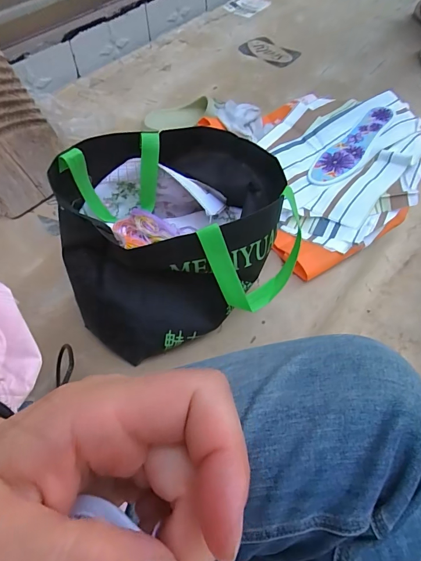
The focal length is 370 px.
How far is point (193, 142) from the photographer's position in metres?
0.521

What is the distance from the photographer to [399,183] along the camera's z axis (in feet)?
2.141

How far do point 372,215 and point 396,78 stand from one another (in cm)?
63.8

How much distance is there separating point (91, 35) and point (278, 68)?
491mm

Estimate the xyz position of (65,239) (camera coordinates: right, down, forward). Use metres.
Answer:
(-0.177, -0.050, 0.450)

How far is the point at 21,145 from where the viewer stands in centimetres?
64.3

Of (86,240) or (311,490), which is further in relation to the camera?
(86,240)

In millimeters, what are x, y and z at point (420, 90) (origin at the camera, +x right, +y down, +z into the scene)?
(558, -504, 978)

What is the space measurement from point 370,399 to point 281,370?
0.065 meters

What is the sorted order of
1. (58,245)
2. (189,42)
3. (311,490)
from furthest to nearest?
(189,42) > (58,245) > (311,490)

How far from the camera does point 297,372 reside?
283 millimetres

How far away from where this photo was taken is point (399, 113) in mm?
744

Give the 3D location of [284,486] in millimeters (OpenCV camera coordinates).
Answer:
(51, 142, 253)

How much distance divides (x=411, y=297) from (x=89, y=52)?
0.934 meters

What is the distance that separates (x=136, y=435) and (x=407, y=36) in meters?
1.507

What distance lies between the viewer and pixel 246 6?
3.967 feet

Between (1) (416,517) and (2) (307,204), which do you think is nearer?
(1) (416,517)

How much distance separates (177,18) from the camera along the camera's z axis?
1.077m

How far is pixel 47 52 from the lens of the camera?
2.766ft

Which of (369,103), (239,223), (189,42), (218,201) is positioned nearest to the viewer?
(239,223)

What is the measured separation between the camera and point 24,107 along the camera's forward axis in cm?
63.9

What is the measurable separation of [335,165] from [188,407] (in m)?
0.666
